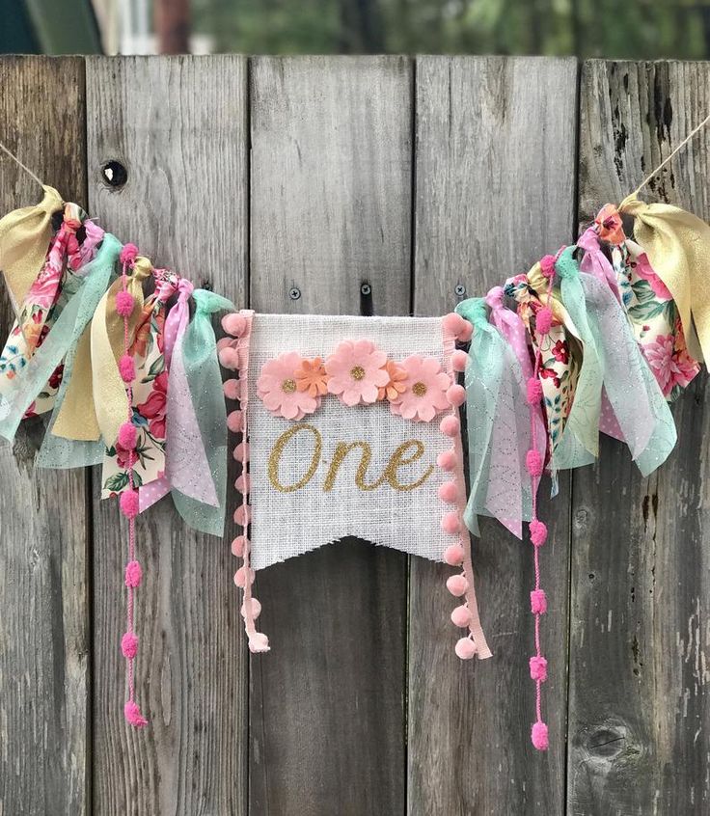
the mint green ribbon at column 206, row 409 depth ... 110.2 cm.
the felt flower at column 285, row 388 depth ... 110.0 cm.
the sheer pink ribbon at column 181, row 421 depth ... 109.7 cm.
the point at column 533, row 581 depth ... 115.7 cm.
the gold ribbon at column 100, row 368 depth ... 106.6 cm.
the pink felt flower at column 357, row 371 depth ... 110.1 cm.
